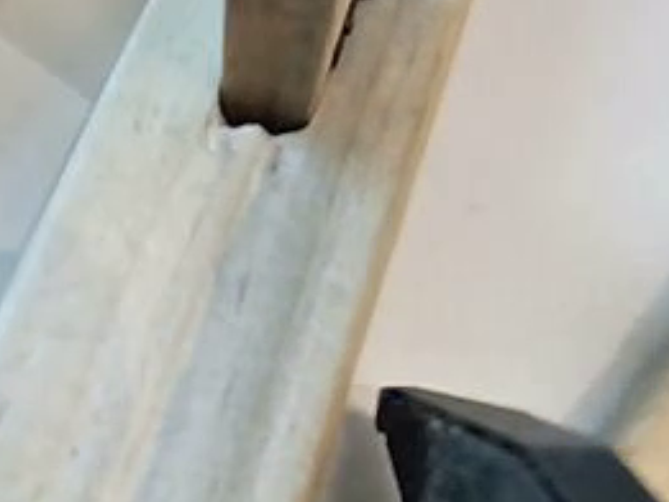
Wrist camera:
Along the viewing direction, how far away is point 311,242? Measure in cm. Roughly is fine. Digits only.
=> 9
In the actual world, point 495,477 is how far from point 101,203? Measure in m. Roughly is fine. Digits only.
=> 0.05
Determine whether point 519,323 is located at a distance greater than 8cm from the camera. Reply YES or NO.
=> YES.
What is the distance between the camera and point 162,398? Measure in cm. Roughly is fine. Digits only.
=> 8
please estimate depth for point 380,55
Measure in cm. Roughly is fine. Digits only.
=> 10
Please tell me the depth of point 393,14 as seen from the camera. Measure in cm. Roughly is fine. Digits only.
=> 11
